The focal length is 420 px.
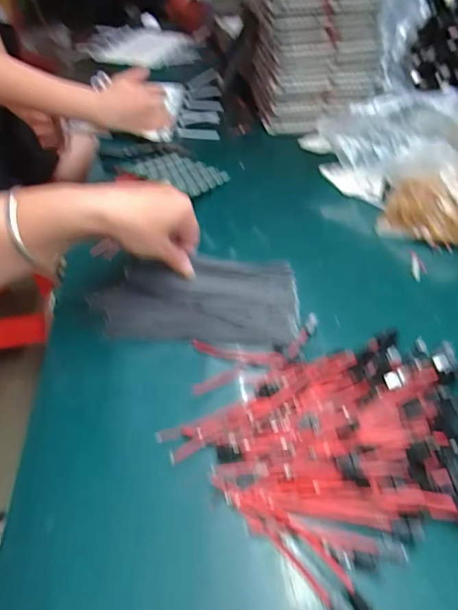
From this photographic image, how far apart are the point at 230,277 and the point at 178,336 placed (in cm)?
9.3

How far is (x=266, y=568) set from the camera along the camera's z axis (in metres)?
0.264

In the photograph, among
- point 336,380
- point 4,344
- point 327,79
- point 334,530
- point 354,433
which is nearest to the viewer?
point 334,530

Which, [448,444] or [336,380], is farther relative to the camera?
[336,380]

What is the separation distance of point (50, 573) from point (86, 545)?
0.076 ft

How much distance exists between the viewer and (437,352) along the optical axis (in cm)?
33.0

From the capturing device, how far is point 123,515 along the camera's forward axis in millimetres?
276

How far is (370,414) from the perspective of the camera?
31.5 centimetres

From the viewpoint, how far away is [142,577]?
0.254m

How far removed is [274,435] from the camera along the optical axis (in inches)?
12.42

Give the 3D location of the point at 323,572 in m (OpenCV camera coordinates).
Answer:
(0.058, 0.164, 0.260)

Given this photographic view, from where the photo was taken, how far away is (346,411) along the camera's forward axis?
32.1 centimetres

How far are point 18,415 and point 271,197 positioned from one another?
1.021 meters

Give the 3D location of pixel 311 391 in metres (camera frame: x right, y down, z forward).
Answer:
(0.066, 0.069, 0.337)

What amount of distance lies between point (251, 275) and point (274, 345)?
0.097 meters

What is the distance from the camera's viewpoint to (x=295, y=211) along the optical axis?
0.625 metres

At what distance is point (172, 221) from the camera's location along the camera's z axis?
390mm

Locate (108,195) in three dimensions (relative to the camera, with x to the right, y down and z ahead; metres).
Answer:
(-0.102, -0.093, 0.360)

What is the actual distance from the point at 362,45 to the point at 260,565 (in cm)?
77.8

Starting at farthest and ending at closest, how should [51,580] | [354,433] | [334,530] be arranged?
[354,433] → [334,530] → [51,580]

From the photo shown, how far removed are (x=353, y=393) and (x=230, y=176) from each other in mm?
428

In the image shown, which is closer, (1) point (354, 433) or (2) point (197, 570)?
(2) point (197, 570)

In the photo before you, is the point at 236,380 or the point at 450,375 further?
the point at 236,380
